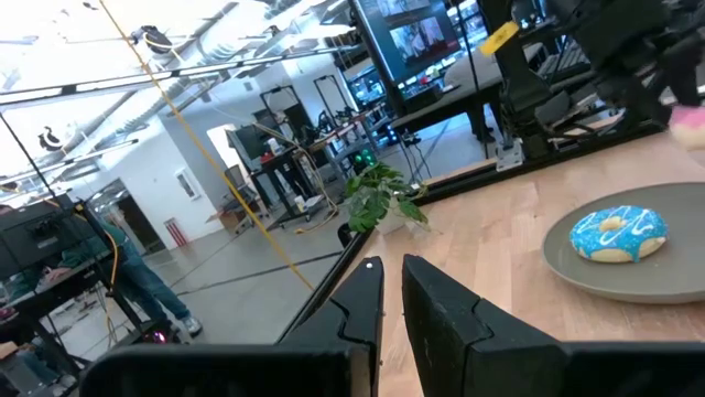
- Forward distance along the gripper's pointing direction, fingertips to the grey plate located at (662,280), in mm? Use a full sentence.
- The approach depth from the fingertips to the grey plate located at (662,280) is about 177 mm.
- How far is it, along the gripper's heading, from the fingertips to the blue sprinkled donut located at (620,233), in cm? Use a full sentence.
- To be level with the blue sprinkled donut located at (620,233), the gripper must still advance 23.3 cm.
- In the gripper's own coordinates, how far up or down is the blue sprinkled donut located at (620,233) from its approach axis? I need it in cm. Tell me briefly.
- It's 9.8 cm down.
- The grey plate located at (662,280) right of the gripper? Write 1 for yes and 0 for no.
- 1
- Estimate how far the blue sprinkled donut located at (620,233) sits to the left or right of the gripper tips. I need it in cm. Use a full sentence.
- Measured sideways from the fingers, the position of the blue sprinkled donut located at (620,233) is 26.1 cm right.
